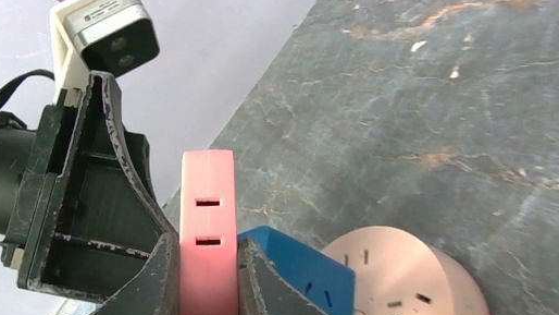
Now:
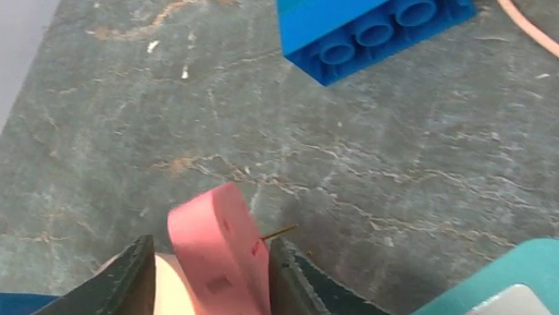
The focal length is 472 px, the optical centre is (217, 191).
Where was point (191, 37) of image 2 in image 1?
[469, 39]
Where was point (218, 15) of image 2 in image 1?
[507, 18]
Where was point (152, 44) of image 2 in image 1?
[418, 44]
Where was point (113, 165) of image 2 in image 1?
[353, 152]
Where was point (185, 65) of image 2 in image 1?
[456, 66]
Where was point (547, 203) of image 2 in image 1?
out of view
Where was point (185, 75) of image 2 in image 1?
[455, 75]
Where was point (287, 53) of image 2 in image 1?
out of view
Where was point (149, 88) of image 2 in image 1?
[408, 85]
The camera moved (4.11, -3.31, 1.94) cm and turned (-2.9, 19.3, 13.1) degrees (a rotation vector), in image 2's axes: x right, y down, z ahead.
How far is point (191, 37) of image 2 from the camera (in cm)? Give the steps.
Match in image 1: (469, 39)
Lens distortion: small
Corrected for the turn = (469, 39) rotated by (2.9, -19.3, -13.1) degrees = (255, -3)
Parallax in x = 255 - 191 = 64 px
Pixels from centre = 255 - 217 = 38 px
Depth = (focal length * move right - pixels from centre * move ahead) / parallax = (472 * 4.11 - 38 * 1.94) / 64 = (1939.92 - 73.72) / 64 = 1866.2 / 64 = 29.2 cm
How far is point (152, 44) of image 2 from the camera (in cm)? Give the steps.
Match in image 1: (418, 44)
Lens distortion: small
Corrected for the turn = (418, 44) rotated by (2.9, -19.3, -13.1) degrees = (213, 6)
Parallax in x = 213 - 152 = 61 px
Pixels from centre = 213 - 217 = -4 px
Depth = (focal length * move right - pixels from centre * move ahead) / parallax = (472 * 4.11 - (-4) * 1.94) / 61 = (1939.92 - (-7.76)) / 61 = 1947.68 / 61 = 31.9 cm
